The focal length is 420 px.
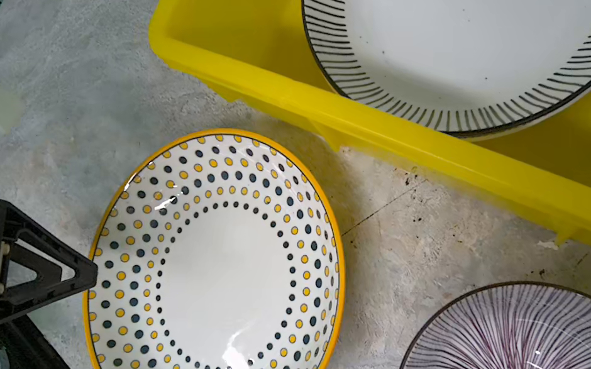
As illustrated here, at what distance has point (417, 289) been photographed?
26.7cm

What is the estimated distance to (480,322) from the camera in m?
0.195

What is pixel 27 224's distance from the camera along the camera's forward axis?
25.7 centimetres

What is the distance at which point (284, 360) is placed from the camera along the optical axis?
0.279 metres

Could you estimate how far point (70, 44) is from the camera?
453 millimetres

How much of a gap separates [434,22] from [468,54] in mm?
32

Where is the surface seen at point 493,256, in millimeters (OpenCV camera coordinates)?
(125, 43, 253)

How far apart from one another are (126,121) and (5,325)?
0.679 ft

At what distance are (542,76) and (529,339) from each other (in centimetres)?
14.0

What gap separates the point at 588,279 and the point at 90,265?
1.036ft

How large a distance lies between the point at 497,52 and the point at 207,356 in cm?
27.3

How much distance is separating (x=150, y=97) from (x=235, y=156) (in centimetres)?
12.3

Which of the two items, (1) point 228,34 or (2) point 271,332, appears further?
(1) point 228,34

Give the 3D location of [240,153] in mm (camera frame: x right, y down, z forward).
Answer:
(-38, -19, 318)

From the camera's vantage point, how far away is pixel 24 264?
0.925 ft

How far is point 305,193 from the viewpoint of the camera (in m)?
0.288

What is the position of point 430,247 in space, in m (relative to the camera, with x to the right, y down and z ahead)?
(0.090, 0.039, 0.271)

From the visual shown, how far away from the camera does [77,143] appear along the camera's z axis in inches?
16.46

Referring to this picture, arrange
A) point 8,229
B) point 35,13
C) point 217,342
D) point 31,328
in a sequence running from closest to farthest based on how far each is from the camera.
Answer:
1. point 8,229
2. point 217,342
3. point 31,328
4. point 35,13

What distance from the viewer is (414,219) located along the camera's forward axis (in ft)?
0.918

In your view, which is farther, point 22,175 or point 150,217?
point 22,175

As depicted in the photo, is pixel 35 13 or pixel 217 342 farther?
pixel 35 13

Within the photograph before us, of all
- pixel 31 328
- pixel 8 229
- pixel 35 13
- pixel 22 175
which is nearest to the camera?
pixel 8 229
